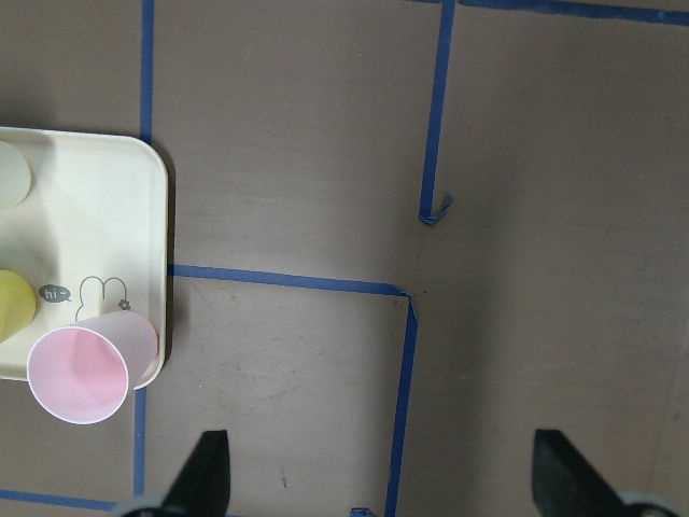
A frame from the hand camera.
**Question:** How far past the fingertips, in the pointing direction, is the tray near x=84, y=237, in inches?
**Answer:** approx. 11 in

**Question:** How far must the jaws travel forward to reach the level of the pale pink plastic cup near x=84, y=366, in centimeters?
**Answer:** approx. 26 cm

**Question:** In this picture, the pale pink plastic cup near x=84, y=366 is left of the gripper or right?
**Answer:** left

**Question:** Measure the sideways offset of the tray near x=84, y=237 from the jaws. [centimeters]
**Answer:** left by 24 cm

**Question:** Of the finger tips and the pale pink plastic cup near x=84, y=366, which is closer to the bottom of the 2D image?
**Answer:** the finger tips

